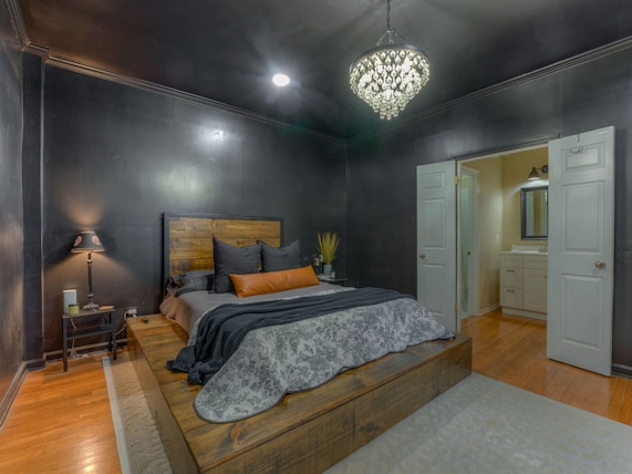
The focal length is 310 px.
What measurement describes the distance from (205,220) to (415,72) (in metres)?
2.71

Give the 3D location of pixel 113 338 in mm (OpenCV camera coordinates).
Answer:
(-1887, 946, 2947)

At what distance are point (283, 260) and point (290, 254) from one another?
135 mm

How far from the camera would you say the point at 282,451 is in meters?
1.41

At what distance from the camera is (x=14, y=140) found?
2.50m

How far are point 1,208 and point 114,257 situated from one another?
114 centimetres

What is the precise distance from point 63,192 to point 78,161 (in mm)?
324

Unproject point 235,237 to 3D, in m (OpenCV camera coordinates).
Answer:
(-1.00, 0.01, 3.91)

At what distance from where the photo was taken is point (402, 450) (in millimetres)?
1713

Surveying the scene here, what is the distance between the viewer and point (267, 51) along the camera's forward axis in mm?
2726

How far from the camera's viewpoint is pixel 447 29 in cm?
240

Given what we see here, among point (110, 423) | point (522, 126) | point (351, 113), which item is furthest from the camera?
point (351, 113)

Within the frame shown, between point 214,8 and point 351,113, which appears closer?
point 214,8

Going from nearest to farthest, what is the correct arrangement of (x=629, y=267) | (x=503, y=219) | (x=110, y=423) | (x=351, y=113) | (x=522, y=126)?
1. (x=110, y=423)
2. (x=629, y=267)
3. (x=522, y=126)
4. (x=351, y=113)
5. (x=503, y=219)

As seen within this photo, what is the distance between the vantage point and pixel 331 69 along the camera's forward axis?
3.00 meters

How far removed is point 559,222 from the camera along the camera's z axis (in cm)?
283

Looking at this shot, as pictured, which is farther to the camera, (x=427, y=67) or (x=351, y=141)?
(x=351, y=141)

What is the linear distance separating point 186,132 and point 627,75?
167 inches

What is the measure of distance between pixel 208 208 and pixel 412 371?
113 inches

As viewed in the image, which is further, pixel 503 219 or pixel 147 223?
pixel 503 219

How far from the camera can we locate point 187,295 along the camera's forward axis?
2.96m

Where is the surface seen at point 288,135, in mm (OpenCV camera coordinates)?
(-392, -1462, 4482)

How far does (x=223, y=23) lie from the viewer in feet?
7.86
